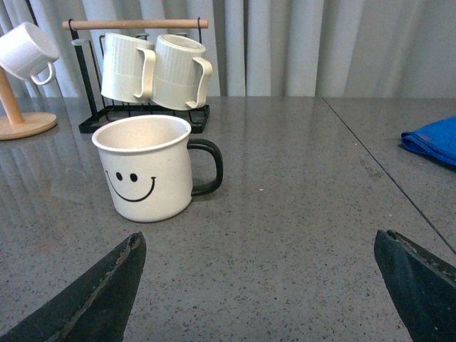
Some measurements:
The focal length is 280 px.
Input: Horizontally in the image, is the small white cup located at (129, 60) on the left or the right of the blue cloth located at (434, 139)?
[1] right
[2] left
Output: 2
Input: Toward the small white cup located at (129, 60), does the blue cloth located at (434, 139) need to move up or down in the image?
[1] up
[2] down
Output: 1
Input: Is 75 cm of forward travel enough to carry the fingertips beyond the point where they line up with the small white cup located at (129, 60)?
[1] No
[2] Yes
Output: 2
